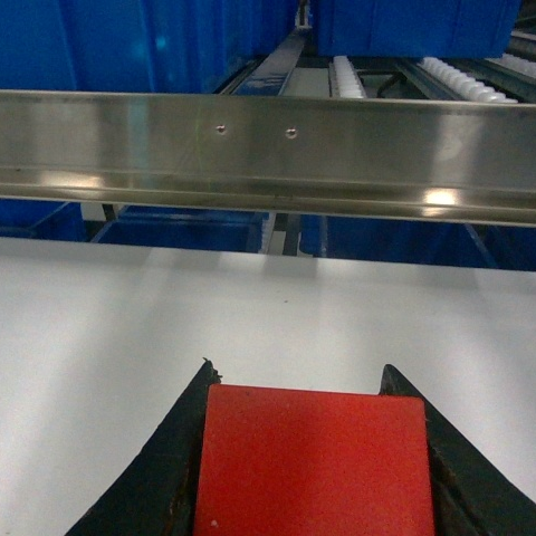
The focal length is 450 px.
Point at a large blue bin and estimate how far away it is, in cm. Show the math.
Position in the image: (374, 30)
Opposite edges: (315, 29), (511, 29)
Size in the image = 511 - 315 = 196 px
Real size ~ 32.7 cm
Depth = focal length * real size / size in the image = 450 * 32.7 / 196 = 75.1 cm
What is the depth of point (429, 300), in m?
0.435
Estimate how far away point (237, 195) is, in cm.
39.7
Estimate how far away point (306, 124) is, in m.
0.349
